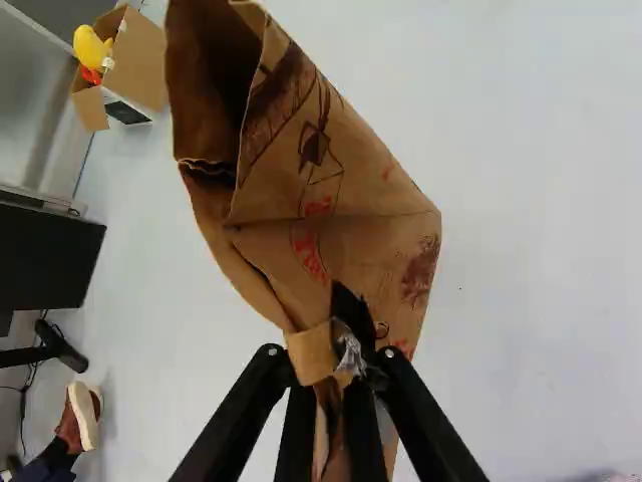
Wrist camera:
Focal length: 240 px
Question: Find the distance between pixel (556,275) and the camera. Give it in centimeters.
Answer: 65.8 cm

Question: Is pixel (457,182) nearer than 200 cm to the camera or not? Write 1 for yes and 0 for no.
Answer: 1

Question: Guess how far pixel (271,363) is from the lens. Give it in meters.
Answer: 0.120 m

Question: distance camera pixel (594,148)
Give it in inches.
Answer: 26.4 in

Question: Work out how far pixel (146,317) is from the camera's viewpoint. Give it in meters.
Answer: 1.180 m

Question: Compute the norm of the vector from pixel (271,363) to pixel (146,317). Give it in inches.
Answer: 55.4 in

